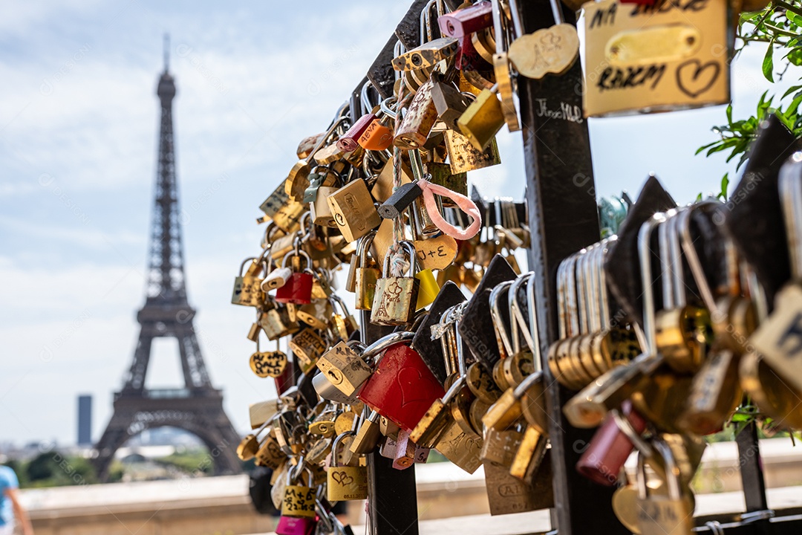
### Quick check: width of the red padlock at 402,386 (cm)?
6

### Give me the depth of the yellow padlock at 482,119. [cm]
72

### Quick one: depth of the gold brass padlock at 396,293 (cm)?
86

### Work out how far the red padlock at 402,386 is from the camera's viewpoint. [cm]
85

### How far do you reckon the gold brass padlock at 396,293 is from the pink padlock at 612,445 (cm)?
30

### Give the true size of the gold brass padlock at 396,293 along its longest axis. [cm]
6

